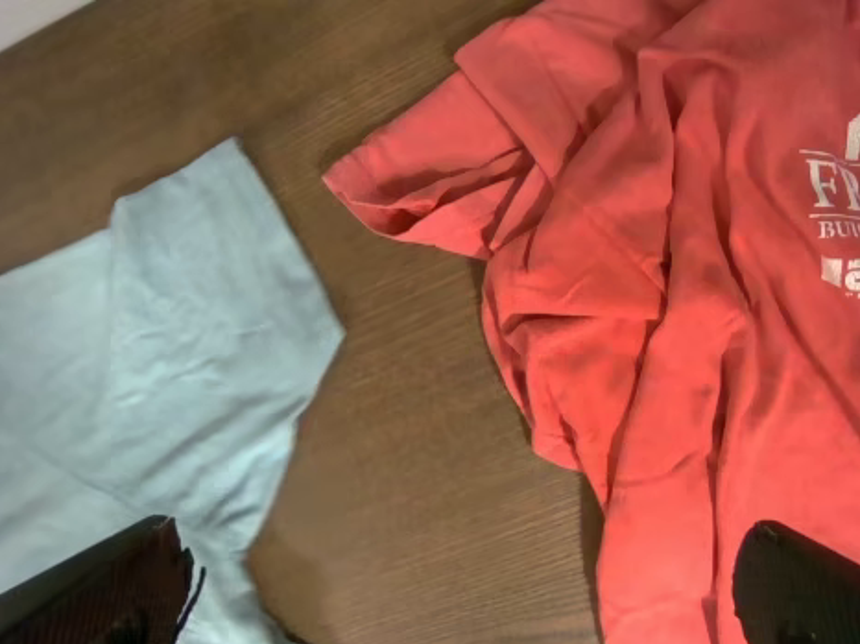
Compute the x-y correction (end-effector frame, no approach) needed to point the gripper at the red T-shirt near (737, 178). Measure in inches. Roughly is fine.
Needs 5 inches right and 1 inch up to point at the red T-shirt.
Would the red T-shirt remain out ahead of the end effector after it moves 5.4 inches forward? Reply YES or NO.
YES.
